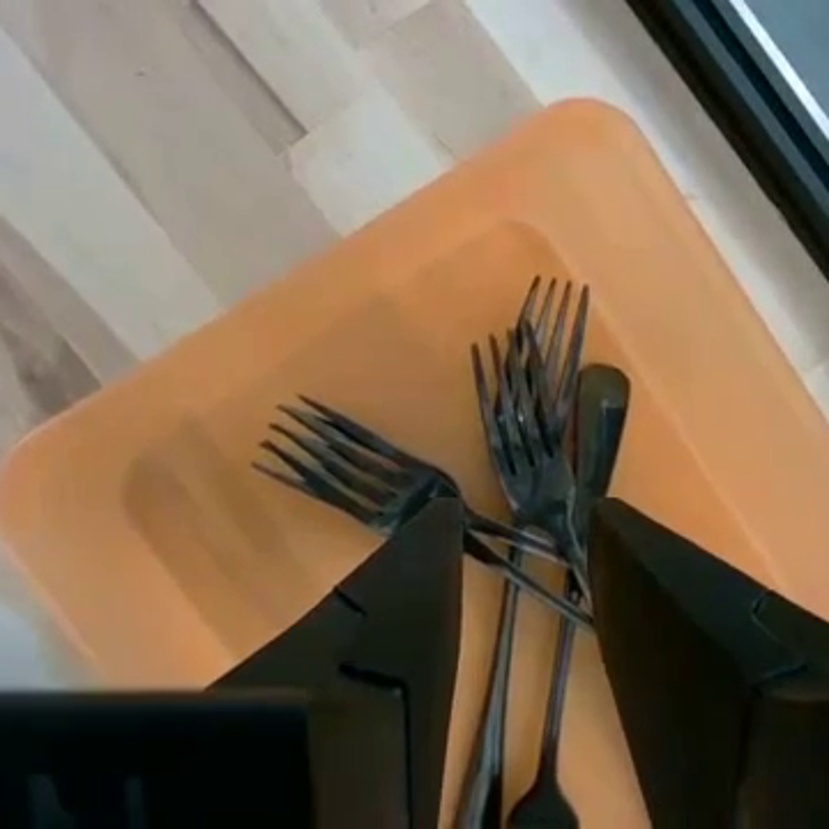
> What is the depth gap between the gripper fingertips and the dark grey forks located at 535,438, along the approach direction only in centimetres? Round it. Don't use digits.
thirteen centimetres
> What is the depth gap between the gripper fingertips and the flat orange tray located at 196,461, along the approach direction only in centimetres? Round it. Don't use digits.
twelve centimetres
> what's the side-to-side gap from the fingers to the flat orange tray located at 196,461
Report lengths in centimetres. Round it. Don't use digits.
left ten centimetres
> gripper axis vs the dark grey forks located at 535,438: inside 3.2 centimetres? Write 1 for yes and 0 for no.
0
